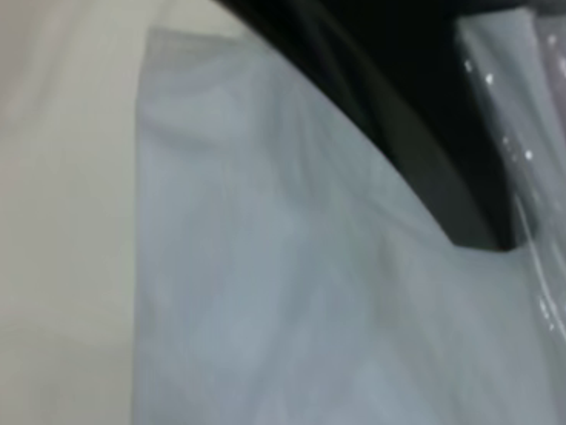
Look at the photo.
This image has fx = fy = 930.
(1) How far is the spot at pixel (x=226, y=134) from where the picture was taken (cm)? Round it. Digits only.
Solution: 32
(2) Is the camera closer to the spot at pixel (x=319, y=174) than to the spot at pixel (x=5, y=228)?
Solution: yes
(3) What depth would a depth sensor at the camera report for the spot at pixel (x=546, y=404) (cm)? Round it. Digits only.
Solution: 25
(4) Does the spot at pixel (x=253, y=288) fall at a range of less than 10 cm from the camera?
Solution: no
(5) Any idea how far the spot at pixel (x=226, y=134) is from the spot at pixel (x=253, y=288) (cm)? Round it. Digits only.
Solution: 6
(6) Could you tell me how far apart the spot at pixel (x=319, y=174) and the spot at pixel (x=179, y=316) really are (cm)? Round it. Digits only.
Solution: 7
